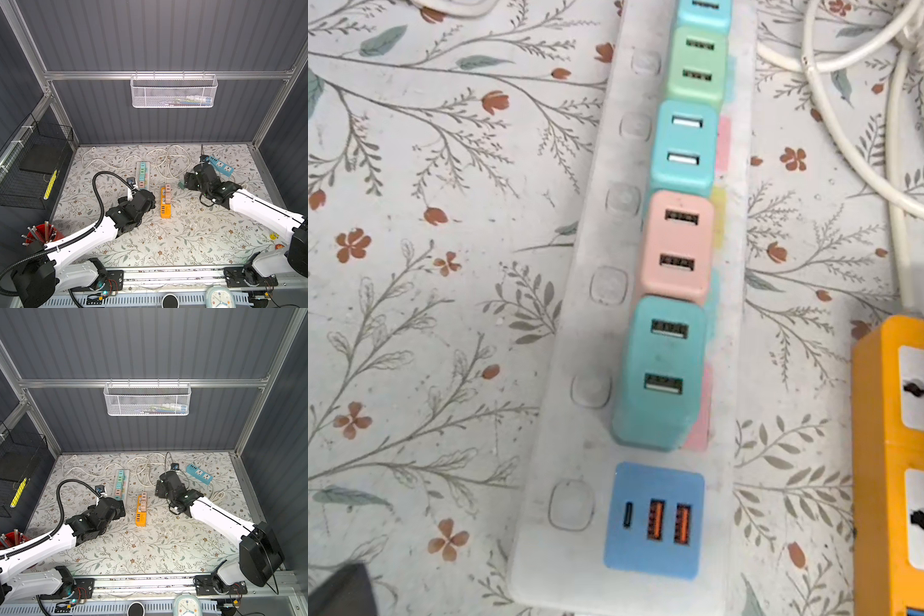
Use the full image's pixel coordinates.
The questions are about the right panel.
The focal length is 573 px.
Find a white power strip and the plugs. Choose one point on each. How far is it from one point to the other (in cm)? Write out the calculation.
White power strip: at (574, 447), depth ≈ 21.6 cm
Plugs: at (676, 247), depth ≈ 20.8 cm
Gap in the image plane ≈ 8.0 cm
Depth gap = 21.6 - 20.8 = 0.8 cm
Distance = √(gap in the image plane² + depth gap²) = √(8.0² + 0.8²) = 8.0 cm
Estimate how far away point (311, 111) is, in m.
0.30
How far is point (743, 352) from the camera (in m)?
0.27
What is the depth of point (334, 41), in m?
0.33
